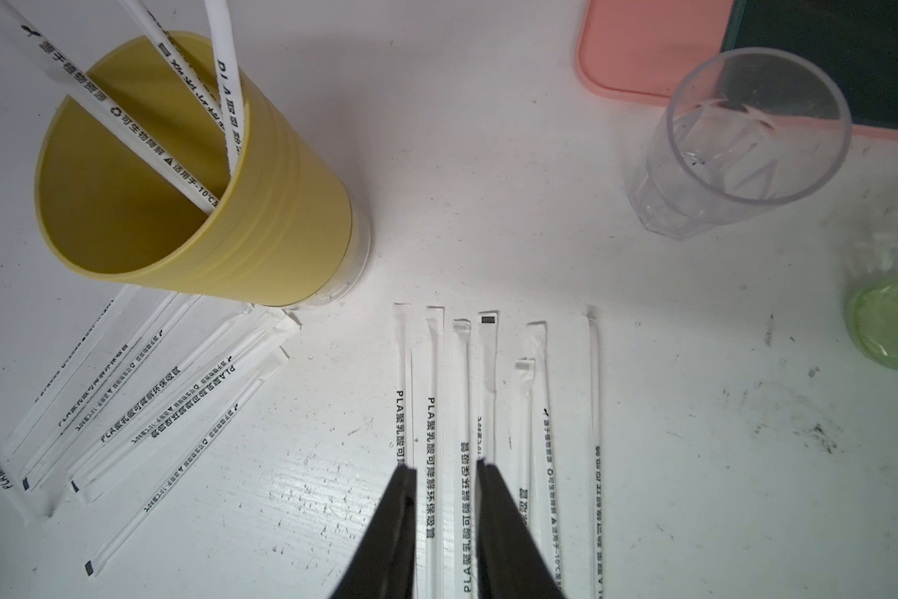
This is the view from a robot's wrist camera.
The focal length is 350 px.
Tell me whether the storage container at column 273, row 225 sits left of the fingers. Yes.
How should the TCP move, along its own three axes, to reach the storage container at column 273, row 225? 8.6 cm left, 3.2 cm up, 10.6 cm forward.
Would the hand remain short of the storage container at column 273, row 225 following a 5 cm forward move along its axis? Yes.
